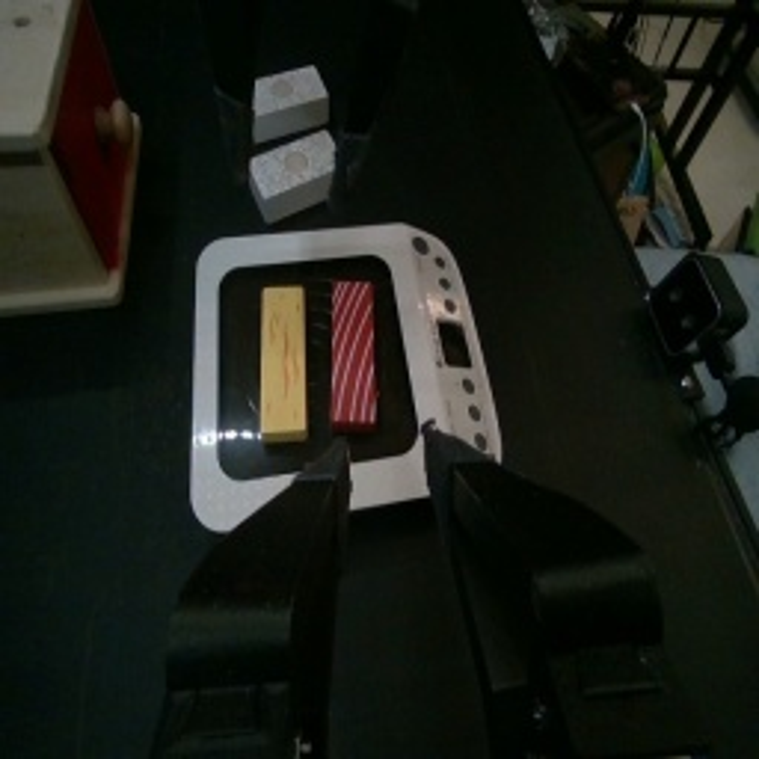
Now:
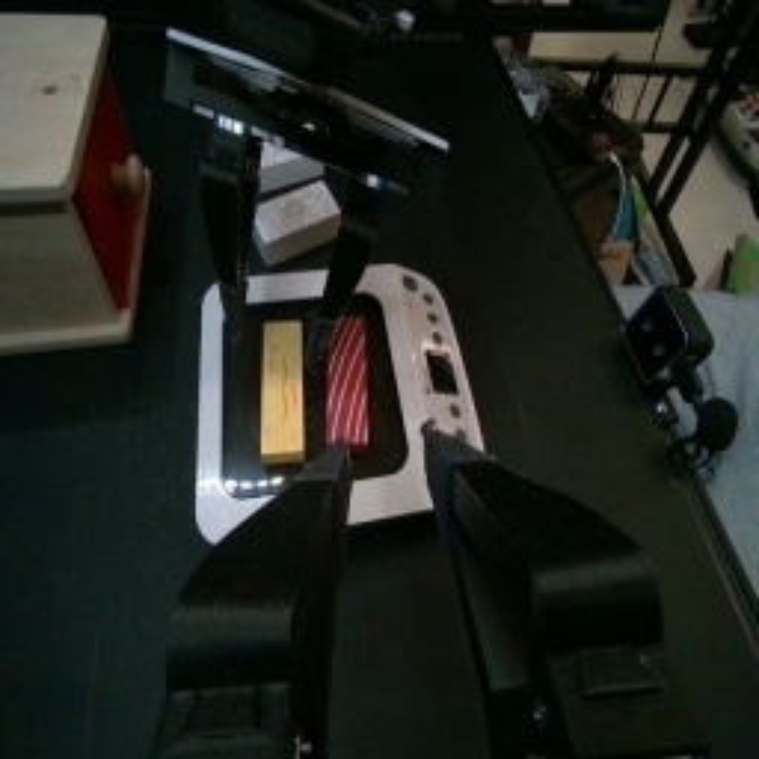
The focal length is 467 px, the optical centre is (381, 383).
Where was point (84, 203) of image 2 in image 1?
[63, 152]
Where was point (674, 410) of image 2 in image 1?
[700, 386]
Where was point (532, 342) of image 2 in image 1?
[550, 310]
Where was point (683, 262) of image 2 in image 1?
[700, 220]
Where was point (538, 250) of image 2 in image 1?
[557, 209]
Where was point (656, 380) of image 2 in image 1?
[682, 354]
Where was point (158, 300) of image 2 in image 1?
[150, 260]
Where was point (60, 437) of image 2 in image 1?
[47, 408]
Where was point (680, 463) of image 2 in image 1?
[704, 443]
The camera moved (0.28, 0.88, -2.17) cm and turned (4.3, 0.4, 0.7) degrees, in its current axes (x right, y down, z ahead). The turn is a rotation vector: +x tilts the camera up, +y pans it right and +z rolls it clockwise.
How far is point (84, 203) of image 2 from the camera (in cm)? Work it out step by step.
In image 1: (63, 152)
Lens distortion: small, but non-square pixels can throw off triangulation
Depth: about 28.6 cm
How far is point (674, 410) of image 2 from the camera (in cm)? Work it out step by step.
In image 1: (700, 386)
Lens distortion: small
With the camera's turn undone = (700, 386) rotated by (-4.3, -0.4, -0.7) degrees = (696, 417)
Disparity in x = 696 - 674 = 22 px
Pixels from centre = 696 - 381 = 315 px
Depth = (focal length * move right - pixels from centre * move ahead) / disparity = (467 * 0.28 - 315 * (-2.17)) / 22 = (130.76 - (-683.55)) / 22 = 814.31 / 22 = 37.0 cm
